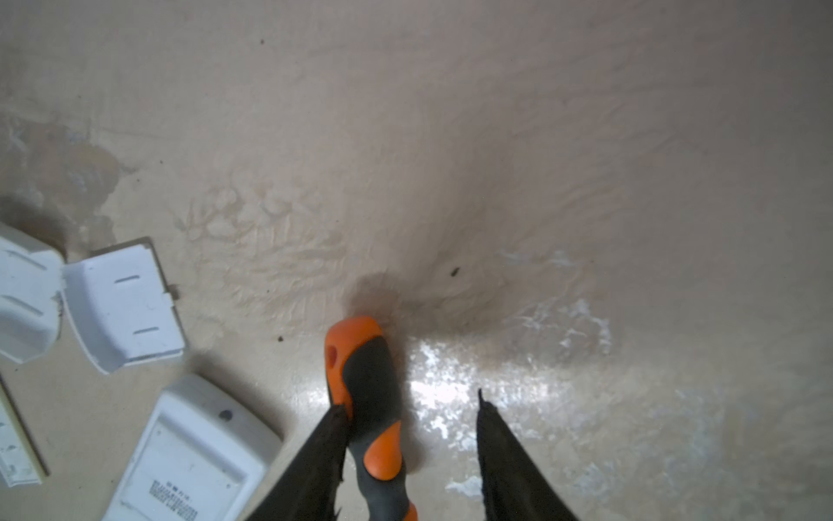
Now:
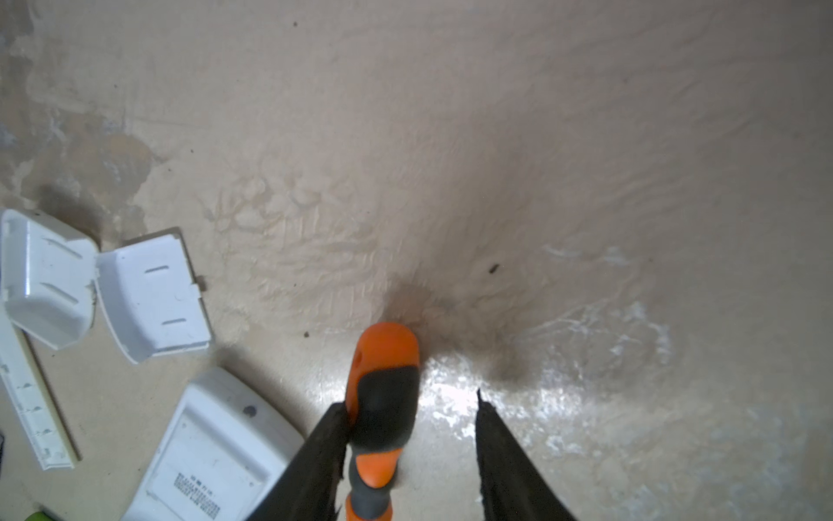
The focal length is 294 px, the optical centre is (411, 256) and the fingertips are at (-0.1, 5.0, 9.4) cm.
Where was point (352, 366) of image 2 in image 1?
[324, 368]
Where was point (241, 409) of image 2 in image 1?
[217, 414]
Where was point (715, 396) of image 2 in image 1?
[649, 380]
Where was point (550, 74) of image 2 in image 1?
[500, 95]
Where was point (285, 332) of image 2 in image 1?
[259, 337]
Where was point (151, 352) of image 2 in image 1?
[122, 362]
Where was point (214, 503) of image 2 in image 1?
[191, 508]
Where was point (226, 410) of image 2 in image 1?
[201, 416]
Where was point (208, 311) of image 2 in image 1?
[181, 319]
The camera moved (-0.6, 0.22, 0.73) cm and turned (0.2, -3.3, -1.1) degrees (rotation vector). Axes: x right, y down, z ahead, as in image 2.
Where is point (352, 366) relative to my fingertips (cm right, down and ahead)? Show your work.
Same point in image 1: (324, 368)
Lens distortion: small
Without the rotation = (324, 368) rotated by (-0.2, 3.3, 1.1) degrees = (340, 366)
Disparity in x = 340 - 352 = -12 px
Pixels from centre = 340 - 411 = -71 px
Depth = (focal length * move right - pixels from centre * move ahead) / disparity = (294 * (-0.6) - (-71) * 0.73) / (-12) = (-176.4 - (-51.83)) / (-12) = -124.57 / (-12) = 10.4 cm
Right of the camera ~ -2.1 cm
Down from the camera ~ 3.6 cm
From the fingertips = (right, down, depth) - fingertips = (-2.1, 3.6, 10.4) - (-0.1, 5.0, 9.4) = (-2.0, -1.4, 1.0) cm
Would the fingertips close on that exact spot? maybe
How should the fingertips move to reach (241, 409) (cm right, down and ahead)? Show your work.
Same point in image 1: (217, 414)
Lens distortion: small
Without the rotation = (217, 414) rotated by (-0.2, 3.3, 1.1) degrees = (237, 406)
Disparity in x = 237 - 241 = -4 px, too small to triangulate
Depth ~ 12.0 cm
Right of the camera ~ -7.0 cm
Down from the camera ~ 5.9 cm
From the fingertips = (right, down, depth) - fingertips = (-7.0, 5.9, 12.0) - (-0.1, 5.0, 9.4) = (-6.9, 0.9, 2.6) cm
Would the fingertips close on that exact spot? no
